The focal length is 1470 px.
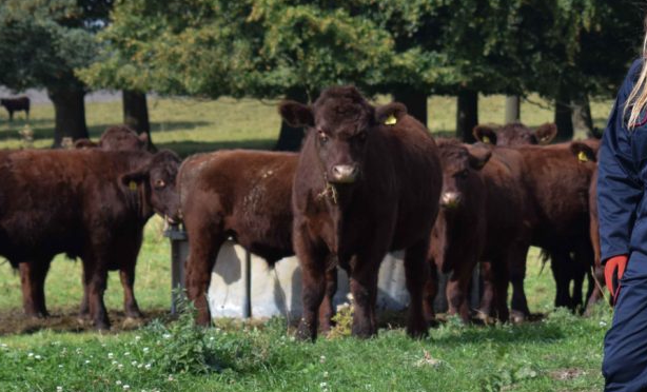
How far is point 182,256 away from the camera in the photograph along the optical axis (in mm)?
16747

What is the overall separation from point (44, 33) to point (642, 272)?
3499 cm

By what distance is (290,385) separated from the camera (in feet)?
31.2

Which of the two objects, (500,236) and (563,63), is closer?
(500,236)

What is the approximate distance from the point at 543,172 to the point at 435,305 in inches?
77.6

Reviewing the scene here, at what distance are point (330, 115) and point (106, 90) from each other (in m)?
28.4

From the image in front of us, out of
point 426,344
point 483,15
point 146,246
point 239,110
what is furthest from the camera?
point 239,110

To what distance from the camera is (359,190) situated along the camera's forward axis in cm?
1243

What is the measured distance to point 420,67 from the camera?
113ft

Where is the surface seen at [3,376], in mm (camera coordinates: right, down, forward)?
(-2103, 1190, 9763)

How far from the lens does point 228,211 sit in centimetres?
1475

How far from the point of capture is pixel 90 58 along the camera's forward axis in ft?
131

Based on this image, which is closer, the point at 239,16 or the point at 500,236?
the point at 500,236

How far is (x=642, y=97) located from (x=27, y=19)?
34088 millimetres

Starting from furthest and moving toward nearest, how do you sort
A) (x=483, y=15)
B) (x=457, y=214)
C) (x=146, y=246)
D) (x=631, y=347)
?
1. (x=483, y=15)
2. (x=146, y=246)
3. (x=457, y=214)
4. (x=631, y=347)

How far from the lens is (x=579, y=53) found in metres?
36.9

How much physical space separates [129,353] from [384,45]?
24072mm

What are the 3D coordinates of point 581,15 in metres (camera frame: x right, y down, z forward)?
(5.90, -4.14, 33.61)

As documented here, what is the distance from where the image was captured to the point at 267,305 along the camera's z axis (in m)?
15.8

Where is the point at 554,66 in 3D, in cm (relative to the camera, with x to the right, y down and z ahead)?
(563, -314, 3574)

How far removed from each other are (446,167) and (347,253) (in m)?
2.76

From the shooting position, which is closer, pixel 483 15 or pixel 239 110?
pixel 483 15

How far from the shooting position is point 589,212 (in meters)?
16.4
